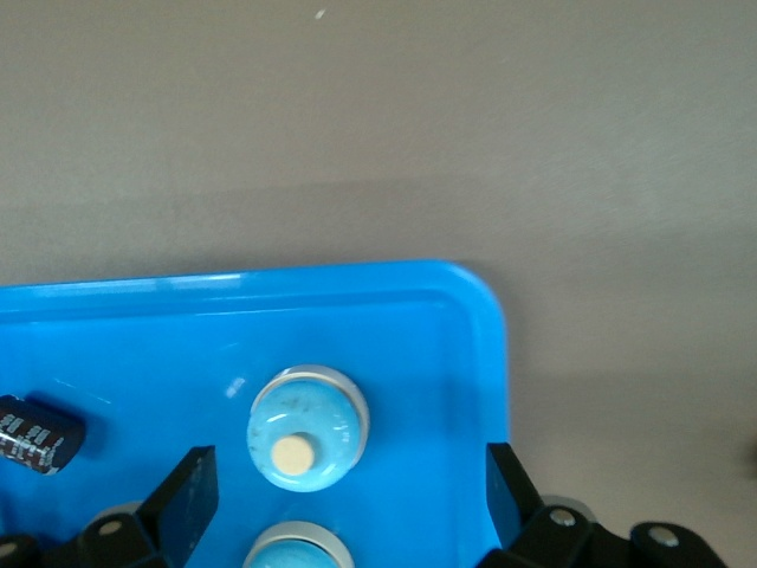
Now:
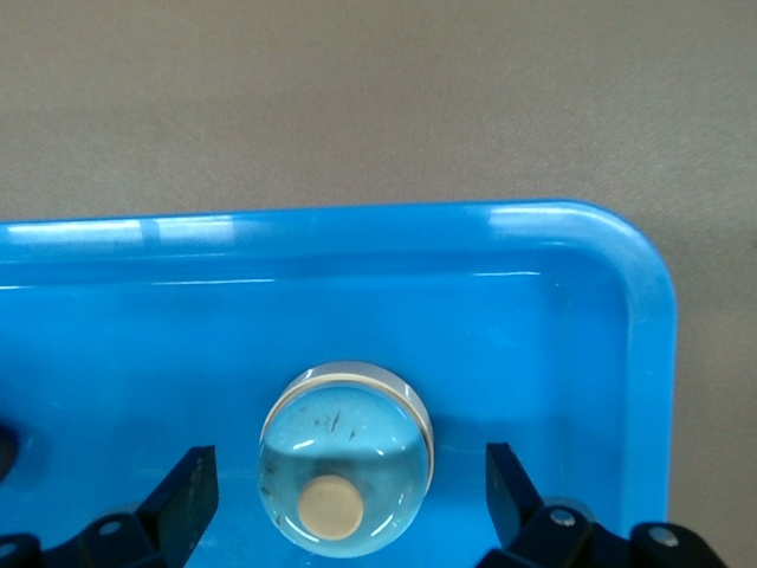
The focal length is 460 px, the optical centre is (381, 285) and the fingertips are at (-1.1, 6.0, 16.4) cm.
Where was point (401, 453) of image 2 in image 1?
[337, 419]
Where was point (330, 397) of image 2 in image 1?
[293, 387]
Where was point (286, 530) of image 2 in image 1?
[267, 473]
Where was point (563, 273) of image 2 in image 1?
[440, 302]
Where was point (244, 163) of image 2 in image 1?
[236, 234]
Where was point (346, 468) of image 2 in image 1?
[303, 430]
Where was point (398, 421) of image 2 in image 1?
[334, 399]
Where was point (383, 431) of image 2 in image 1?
[326, 406]
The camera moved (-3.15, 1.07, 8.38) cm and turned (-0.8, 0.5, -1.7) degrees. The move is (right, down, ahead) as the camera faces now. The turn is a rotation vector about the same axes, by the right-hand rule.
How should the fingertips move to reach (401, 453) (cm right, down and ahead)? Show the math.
In image 1: (337, 419)
Lens distortion: small
With the camera's turn undone = (337, 419) rotated by (0.8, -0.5, 1.7) degrees = (329, 411)
Shift in x = 329 − 401 = -72 px
Pixels from centre = 329 − 381 = -52 px
Depth = (focal length × move right − pixels from centre × move ahead) ÷ shift = (460 × (-3.15) − (-52) × 8.38) ÷ (-72) = (-1449 − (-435.76)) ÷ (-72) = -1013.24 ÷ (-72) = 14.1 cm
Right of the camera = (x − centre x) × depth ÷ focal length = (401 − 381) × 14.1 ÷ 460 = 0.6 cm
Down from the camera = (y − centre y) × depth ÷ focal length = (453 − 285) × 14.1 ÷ 460 = 5.1 cm
Offset = (right, down, depth) − fingertips = (0.6, 5.1, 14.1) − (-1.1, 6.0, 16.4) = (1.7, -0.9, -2.3) cm
Is that point where the fingertips would close? maybe
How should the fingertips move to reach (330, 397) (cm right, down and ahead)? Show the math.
In image 1: (293, 387)
Lens distortion: small
With the camera's turn undone = (293, 387) rotated by (0.8, -0.5, 1.7) degrees = (286, 378)
Shift in x = 286 − 330 = -44 px
Pixels from centre = 286 − 381 = -95 px
Depth = (focal length × move right − pixels from centre × move ahead) ÷ shift = (460 × (-3.15) − (-95) × 8.38) ÷ (-44) = (-1449 − (-796.1)) ÷ (-44) = -652.9 ÷ (-44) = 14.8 cm
Right of the camera = (x − centre x) × depth ÷ focal length = (330 − 381) × 14.8 ÷ 460 = -1.6 cm
Down from the camera = (y − centre y) × depth ÷ focal length = (397 − 285) × 14.8 ÷ 460 = 3.6 cm
Offset = (right, down, depth) − fingertips = (-1.6, 3.6, 14.8) − (-1.1, 6.0, 16.4) = (-0.5, -2.4, -1.6) cm
Is that point where the fingertips would close? no
